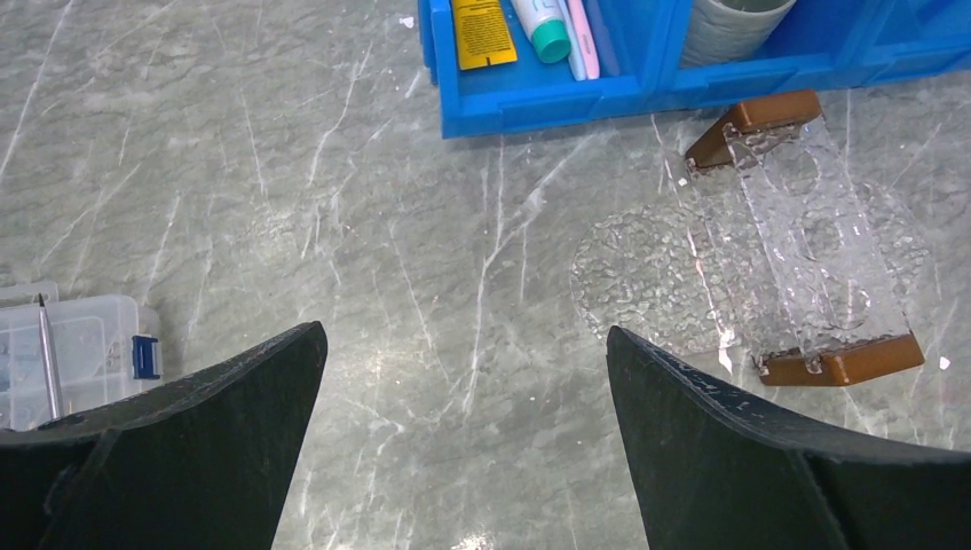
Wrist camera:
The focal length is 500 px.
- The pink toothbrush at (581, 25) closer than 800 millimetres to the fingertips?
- yes
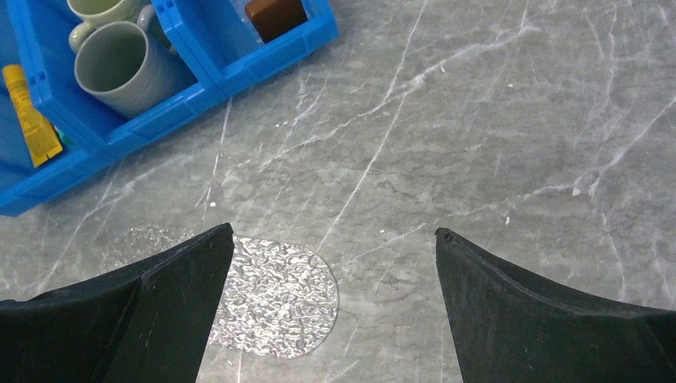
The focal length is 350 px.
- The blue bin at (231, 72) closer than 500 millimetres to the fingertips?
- yes
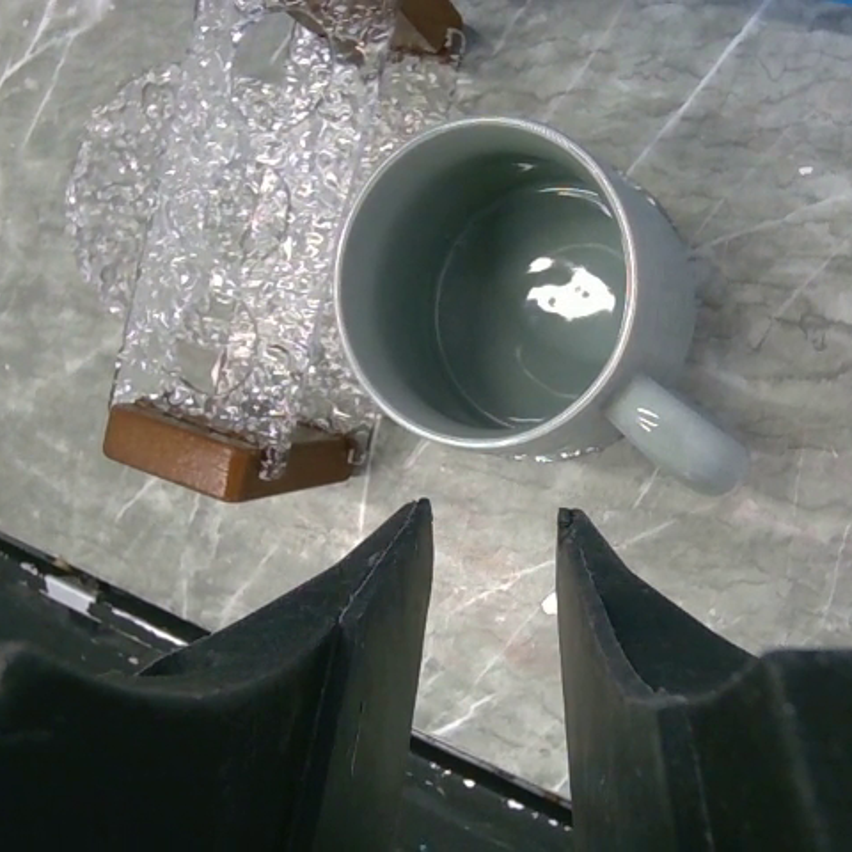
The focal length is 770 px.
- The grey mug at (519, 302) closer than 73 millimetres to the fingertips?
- no
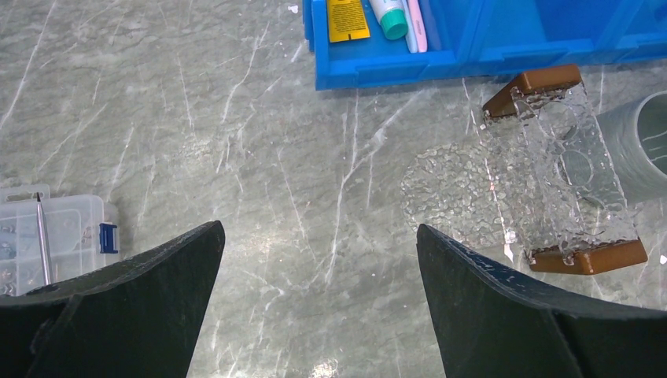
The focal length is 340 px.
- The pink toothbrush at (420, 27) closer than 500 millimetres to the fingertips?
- yes
